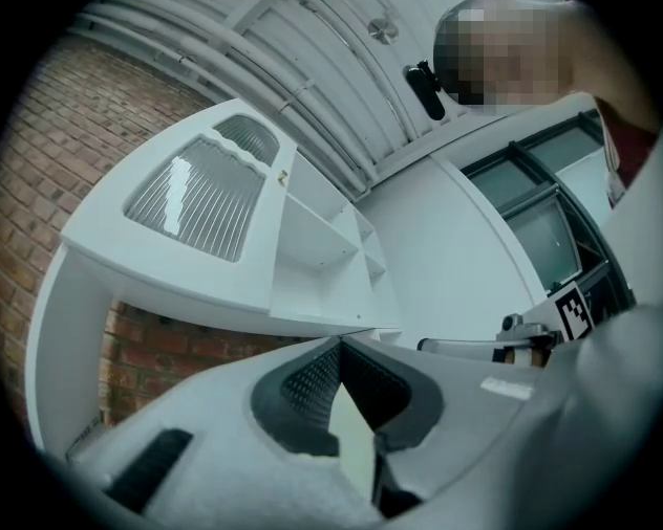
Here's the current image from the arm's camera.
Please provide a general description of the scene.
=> The photo is a wide-angle view of an indoor space containing a white cabinet with a ribbed glass door and open shelves, set near a brick wall. A white ceiling with exposed pipes is visible above, and dark-framed glass panels appear on the right. A person whose face is pixelated is partly visible in the upper right, and part of a gripper occupies the foreground.
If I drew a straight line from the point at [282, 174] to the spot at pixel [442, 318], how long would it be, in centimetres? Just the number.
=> 110.0
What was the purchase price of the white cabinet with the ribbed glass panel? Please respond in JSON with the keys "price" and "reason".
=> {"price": null, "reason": "The purchase price cannot be determined from the photo."}
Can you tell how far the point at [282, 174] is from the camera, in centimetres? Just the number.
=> 36.9
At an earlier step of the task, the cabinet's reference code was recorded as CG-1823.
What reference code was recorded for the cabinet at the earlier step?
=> The code was CG-1823.
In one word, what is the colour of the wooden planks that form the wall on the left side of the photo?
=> Brick
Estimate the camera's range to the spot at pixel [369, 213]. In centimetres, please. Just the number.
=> 153.5
